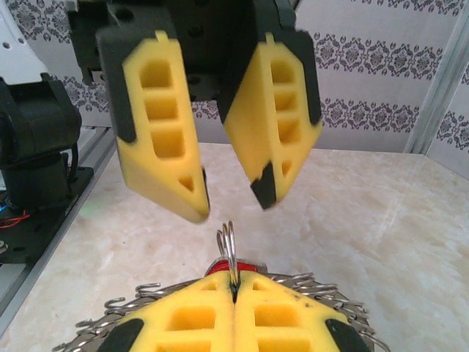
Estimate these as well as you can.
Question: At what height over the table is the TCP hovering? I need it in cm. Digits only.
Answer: 15.1

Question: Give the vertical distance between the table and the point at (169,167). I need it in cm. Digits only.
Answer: 18.2

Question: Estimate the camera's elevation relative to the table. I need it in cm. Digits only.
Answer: 22.5

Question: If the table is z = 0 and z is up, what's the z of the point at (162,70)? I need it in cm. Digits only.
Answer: 20.9

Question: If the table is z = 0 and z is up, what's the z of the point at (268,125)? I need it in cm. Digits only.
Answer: 19.3

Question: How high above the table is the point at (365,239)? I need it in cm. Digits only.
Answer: 0.0

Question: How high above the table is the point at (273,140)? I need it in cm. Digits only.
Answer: 18.8

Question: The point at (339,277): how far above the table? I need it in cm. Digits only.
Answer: 0.0

